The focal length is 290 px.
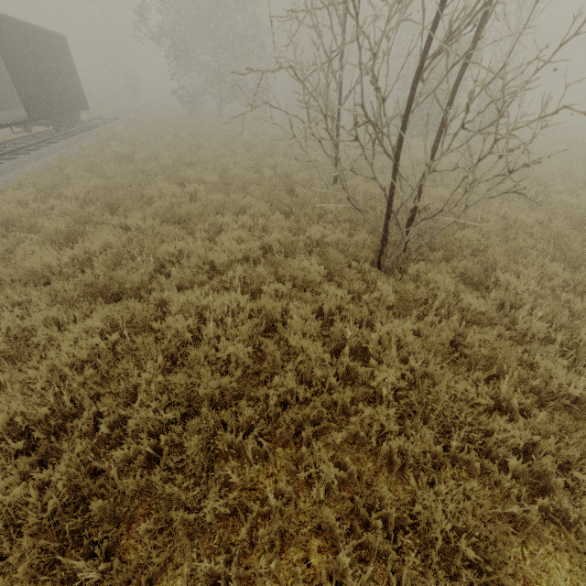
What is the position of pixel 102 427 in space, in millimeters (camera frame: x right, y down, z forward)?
(-2013, 1415, 3090)

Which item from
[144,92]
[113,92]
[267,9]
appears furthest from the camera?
[144,92]

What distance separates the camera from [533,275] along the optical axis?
5684 millimetres

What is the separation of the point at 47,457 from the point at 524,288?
7.03 m

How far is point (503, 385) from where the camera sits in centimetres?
344

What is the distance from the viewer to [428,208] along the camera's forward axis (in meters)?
3.81

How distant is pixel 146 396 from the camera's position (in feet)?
10.8

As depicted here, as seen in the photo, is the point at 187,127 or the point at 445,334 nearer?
the point at 445,334

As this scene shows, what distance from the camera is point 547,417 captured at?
3.30 meters

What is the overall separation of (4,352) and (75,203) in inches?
253

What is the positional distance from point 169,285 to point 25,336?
6.72 feet

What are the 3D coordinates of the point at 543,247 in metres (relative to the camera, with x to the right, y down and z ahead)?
(5.58, -1.01, 6.52)

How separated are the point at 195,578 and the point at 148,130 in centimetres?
2472

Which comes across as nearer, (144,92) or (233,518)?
(233,518)

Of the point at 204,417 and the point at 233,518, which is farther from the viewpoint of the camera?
the point at 204,417

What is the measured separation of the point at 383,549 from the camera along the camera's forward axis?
2.39 meters

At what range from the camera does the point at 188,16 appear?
835 inches

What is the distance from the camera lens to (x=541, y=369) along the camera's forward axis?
3502mm

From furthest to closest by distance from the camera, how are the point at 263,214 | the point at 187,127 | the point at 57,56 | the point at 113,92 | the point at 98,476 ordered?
the point at 113,92, the point at 187,127, the point at 57,56, the point at 263,214, the point at 98,476

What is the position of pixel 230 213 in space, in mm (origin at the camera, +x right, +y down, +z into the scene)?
(-1682, -2123, 7855)

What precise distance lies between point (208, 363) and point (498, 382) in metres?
3.60

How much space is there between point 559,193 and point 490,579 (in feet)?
38.1
